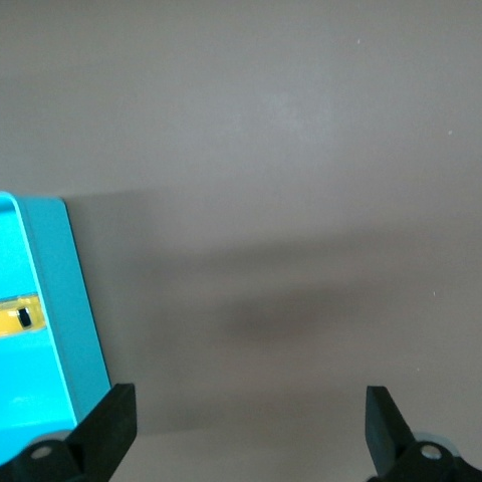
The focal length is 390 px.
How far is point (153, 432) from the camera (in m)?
0.54
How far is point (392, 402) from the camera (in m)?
0.14
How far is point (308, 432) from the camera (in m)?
0.54
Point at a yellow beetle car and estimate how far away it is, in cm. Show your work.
Position in the image: (9, 316)
Edge pixels: (1, 301), (8, 335)
Size in the image = √((8 − 1)² + (335 − 301)²) = 35 px
Actual size ≈ 4.3 cm
Depth = focal length × actual size ÷ size in the image = 390 × 4.3 ÷ 35 = 47.9 cm
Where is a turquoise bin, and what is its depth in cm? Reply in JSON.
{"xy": [27, 386], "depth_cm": 52.4}
